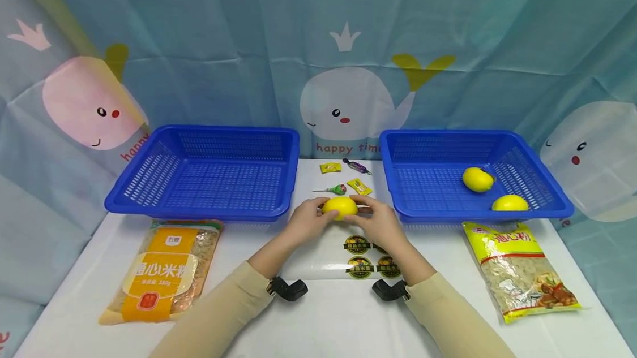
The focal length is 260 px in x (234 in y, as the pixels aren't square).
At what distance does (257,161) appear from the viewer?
0.708 meters

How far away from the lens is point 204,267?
20.26 inches

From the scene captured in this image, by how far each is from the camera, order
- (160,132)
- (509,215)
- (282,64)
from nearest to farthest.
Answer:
1. (282,64)
2. (509,215)
3. (160,132)

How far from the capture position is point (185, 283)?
48.0 cm

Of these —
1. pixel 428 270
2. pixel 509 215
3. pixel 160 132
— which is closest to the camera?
pixel 428 270

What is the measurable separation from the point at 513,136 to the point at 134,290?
86.8cm

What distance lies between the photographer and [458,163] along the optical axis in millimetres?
707

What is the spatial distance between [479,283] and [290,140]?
51.5 cm

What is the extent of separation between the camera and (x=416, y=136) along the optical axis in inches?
25.68

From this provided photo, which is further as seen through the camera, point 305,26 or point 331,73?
point 331,73

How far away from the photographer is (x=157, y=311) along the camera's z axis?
17.76 inches

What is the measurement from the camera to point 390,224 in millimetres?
470

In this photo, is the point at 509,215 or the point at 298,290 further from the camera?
the point at 509,215

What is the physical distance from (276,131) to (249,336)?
17.88 inches

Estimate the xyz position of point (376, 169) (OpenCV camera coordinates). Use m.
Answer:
(0.155, -0.029, 0.692)

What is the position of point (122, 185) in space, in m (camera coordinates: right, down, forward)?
(-0.389, 0.014, 0.534)

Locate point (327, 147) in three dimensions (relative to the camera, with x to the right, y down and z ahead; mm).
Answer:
(25, -93, 684)

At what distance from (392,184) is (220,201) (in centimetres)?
41.7

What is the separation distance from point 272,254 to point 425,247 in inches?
13.95

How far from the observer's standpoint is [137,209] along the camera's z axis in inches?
22.25

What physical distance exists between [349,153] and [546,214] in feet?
1.486

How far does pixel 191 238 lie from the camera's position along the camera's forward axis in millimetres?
529

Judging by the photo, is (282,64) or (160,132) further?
(160,132)
